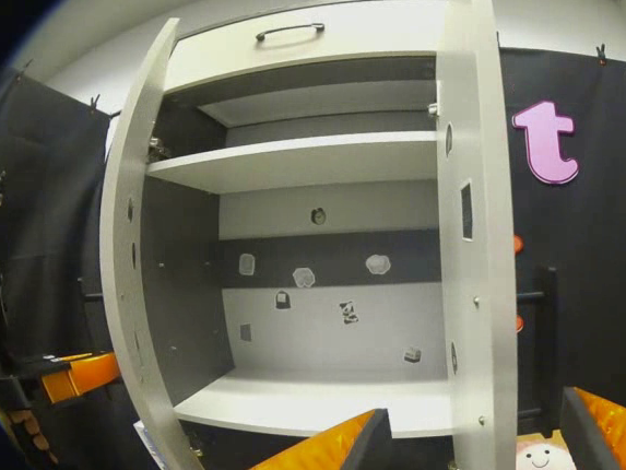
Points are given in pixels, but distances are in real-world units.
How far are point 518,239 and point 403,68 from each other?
2.023 ft

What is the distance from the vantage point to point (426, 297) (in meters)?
0.758

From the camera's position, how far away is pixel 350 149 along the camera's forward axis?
0.526 metres

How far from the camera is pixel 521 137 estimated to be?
87.6cm

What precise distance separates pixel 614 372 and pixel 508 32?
5.163 ft

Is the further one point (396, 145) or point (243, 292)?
point (243, 292)

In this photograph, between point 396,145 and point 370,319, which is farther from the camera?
point 370,319

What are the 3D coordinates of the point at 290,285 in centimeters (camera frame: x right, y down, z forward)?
(-5.9, 13.4, 83.8)

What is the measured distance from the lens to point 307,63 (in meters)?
0.544

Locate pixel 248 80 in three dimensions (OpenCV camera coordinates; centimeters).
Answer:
(-15.0, -31.6, 59.5)

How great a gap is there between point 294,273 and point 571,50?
1498mm

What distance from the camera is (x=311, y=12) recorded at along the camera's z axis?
1.780 ft

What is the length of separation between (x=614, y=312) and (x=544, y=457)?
58.9 cm

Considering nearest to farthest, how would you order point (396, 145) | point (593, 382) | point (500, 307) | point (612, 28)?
1. point (500, 307)
2. point (396, 145)
3. point (593, 382)
4. point (612, 28)

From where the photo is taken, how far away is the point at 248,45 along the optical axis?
558 mm

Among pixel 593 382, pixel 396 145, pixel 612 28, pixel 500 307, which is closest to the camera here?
pixel 500 307

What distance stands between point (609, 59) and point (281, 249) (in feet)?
4.698

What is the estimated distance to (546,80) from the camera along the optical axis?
2.965 feet

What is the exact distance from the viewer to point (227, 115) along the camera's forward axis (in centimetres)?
79.8

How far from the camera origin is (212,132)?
0.823 meters

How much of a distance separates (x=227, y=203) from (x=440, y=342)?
652mm

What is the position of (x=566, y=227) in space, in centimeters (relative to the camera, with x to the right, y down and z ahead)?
(70.8, -3.5, 80.2)

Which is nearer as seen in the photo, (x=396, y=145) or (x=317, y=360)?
(x=396, y=145)
